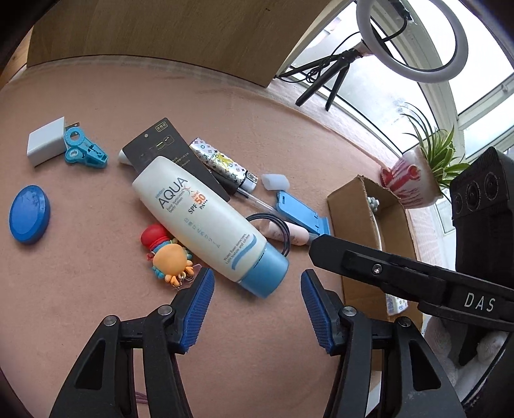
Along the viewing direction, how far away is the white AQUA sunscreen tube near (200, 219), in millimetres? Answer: approx. 139 mm
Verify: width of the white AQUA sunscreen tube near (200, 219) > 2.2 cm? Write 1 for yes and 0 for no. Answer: 1
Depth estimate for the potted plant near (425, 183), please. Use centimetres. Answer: approx. 34.0 cm
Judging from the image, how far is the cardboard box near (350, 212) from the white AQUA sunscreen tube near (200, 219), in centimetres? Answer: approx. 18.7 cm
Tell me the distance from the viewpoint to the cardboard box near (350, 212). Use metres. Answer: approx. 0.234 m
